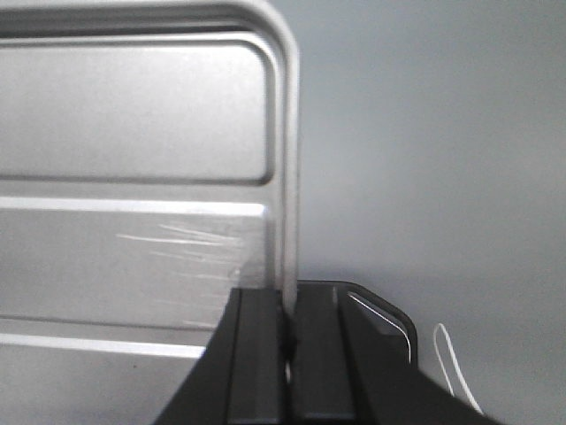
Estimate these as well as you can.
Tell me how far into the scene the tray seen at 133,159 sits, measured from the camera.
133 millimeters
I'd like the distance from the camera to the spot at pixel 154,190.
134 millimeters
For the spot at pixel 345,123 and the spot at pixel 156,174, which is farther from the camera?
the spot at pixel 345,123
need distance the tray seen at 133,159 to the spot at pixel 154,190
11 millimeters
